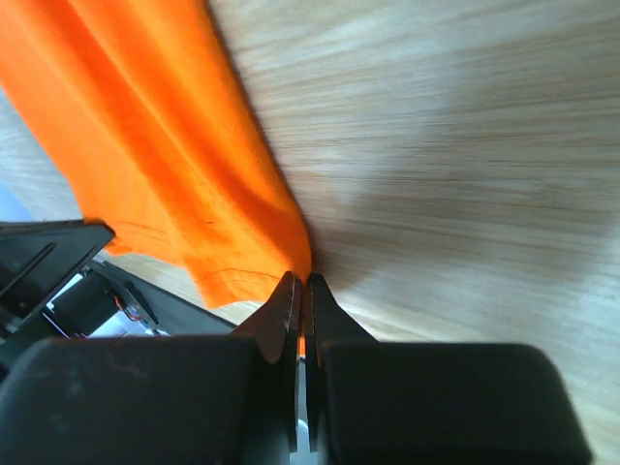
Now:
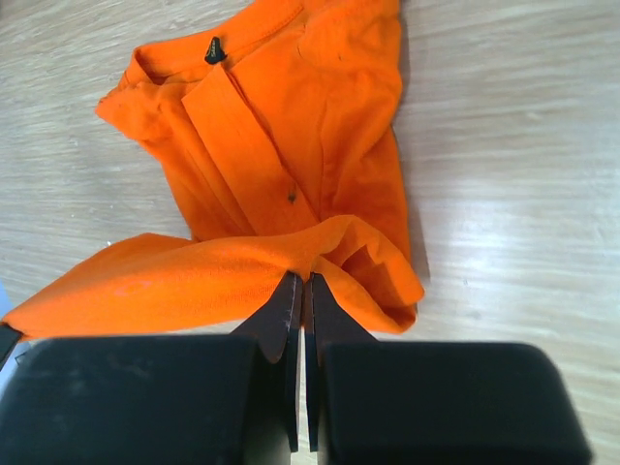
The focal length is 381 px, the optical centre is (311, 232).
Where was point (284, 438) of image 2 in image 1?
on the gripper
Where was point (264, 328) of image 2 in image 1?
on the gripper
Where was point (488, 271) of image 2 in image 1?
out of view
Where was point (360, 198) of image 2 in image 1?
out of view
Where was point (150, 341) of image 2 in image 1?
on the gripper
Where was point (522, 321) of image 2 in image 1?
out of view
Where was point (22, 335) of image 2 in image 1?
out of view
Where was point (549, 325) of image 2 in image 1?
out of view
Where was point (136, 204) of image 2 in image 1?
out of view
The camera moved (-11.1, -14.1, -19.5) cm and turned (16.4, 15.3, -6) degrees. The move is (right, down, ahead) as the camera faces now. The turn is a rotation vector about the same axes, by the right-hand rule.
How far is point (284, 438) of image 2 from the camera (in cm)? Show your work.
Match in image 1: it moves with the camera, so can't triangulate
Depth ≈ 6.9 cm
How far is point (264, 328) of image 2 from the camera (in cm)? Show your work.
Match in image 1: it moves with the camera, so can't triangulate
Depth ≈ 8.5 cm
